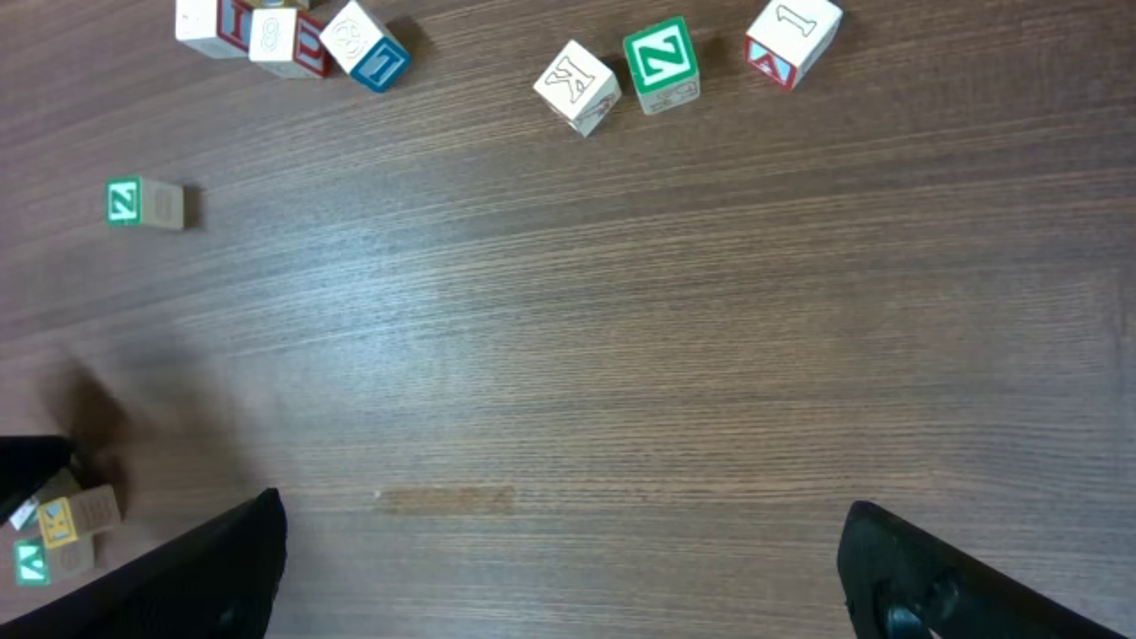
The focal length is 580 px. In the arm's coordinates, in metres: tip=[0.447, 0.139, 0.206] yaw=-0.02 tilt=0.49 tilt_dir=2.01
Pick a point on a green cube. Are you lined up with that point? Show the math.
Green cube: at (661, 47)
Going straight down, the gripper lands at: (657, 389)
Error right in the picture ≈ 0.003 m
Error up in the picture ≈ 0.164 m
Picture right, in the arm's axes = (cos(yaw), sin(yaw)) = (cos(-0.02), sin(-0.02)) = (1.000, -0.020)
Picture up, in the arm's axes = (-sin(yaw), cos(yaw)) = (0.020, 1.000)
Move = error right × picture right + error up × picture up = 0.003 × (1.000, -0.020) + 0.164 × (0.020, 1.000) = (0.006, 0.164) m
Goal = tip + move = (0.447, 0.139) + (0.006, 0.164) = (0.453, 0.303) m
Length of the move = √(0.006² + 0.164²) = 0.164 m
Lined up (within 0.02 m)? 0.164 ≥ 0.02, so no
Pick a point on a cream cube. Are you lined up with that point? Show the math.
Cream cube: at (577, 86)
Going straight down, the gripper lands at: (657, 389)
Error right in the picture ≈ -0.037 m
Error up in the picture ≈ 0.149 m
Picture right, in the arm's axes = (cos(yaw), sin(yaw)) = (cos(-0.02), sin(-0.02)) = (1.000, -0.020)
Picture up, in the arm's axes = (-sin(yaw), cos(yaw)) = (0.020, 1.000)
Move = error right × picture right + error up × picture up = -0.037 × (1.000, -0.020) + 0.149 × (0.020, 1.000) = (-0.034, 0.150) m
Goal = tip + move = (0.447, 0.139) + (-0.034, 0.150) = (0.413, 0.289) m
Length of the move = √((-0.034)² + 0.150²) = 0.154 m
Lined up (within 0.02 m)? 0.154 ≥ 0.02, so no
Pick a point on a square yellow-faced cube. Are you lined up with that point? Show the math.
Square yellow-faced cube: at (57, 524)
Going straight down, the gripper lands at: (657, 389)
Error right in the picture ≈ -0.382 m
Error up in the picture ≈ -0.101 m
Picture right, in the arm's axes = (cos(yaw), sin(yaw)) = (cos(-0.02), sin(-0.02)) = (1.000, -0.020)
Picture up, in the arm's axes = (-sin(yaw), cos(yaw)) = (0.020, 1.000)
Move = error right × picture right + error up × picture up = -0.382 × (1.000, -0.020) + (-0.101) × (0.020, 1.000) = (-0.384, -0.093) m
Goal = tip + move = (0.447, 0.139) + (-0.384, -0.093) = (0.063, 0.046) m
Length of the move = √((-0.384)² + (-0.093)²) = 0.395 m
Lined up (within 0.02 m)? 0.395 ≥ 0.02, so no
